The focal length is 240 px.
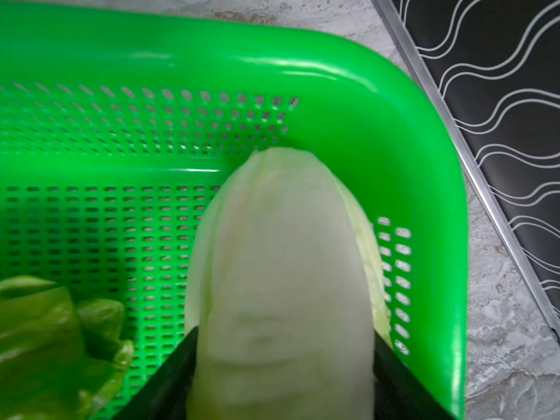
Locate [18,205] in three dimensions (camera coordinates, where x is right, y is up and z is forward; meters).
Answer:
(-0.162, 0.002, 0.148)

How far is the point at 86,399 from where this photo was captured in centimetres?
11.3

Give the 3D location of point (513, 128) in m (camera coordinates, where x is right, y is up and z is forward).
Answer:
(0.191, 0.062, 0.187)

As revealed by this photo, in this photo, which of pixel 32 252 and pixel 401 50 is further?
pixel 401 50

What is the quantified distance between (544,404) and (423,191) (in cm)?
30.2

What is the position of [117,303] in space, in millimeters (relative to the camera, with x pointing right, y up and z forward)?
(-96, -52, 142)

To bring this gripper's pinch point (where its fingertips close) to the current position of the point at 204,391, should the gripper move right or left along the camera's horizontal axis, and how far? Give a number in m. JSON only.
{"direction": "left", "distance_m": 0.023}

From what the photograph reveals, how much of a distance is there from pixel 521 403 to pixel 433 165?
289mm

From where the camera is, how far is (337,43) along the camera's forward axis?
8.7 cm

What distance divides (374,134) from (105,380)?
0.577ft

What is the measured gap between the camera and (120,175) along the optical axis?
155mm

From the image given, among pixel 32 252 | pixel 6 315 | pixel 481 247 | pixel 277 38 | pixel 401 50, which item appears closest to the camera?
pixel 277 38

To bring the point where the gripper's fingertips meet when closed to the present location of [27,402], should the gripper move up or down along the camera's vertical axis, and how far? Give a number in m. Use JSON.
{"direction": "down", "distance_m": 0.024}

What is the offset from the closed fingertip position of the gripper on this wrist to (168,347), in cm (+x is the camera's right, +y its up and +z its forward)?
(-7.9, -4.0, 7.0)

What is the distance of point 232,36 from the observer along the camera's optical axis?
0.08 meters

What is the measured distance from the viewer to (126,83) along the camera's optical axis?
89 millimetres

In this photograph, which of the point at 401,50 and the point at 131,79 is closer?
the point at 131,79

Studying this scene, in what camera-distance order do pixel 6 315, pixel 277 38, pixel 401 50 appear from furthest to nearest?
pixel 401 50 > pixel 6 315 > pixel 277 38

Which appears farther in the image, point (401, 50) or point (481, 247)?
point (481, 247)

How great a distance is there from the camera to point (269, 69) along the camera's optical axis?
0.09 meters

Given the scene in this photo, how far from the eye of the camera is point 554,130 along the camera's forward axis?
16.4cm

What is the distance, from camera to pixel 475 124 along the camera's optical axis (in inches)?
8.45

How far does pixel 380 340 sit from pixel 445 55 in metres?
0.24

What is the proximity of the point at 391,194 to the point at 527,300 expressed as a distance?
233 millimetres

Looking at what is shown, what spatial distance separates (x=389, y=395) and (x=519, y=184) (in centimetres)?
23.9

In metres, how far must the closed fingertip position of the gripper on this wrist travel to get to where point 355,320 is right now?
0.04

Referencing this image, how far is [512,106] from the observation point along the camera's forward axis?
180 millimetres
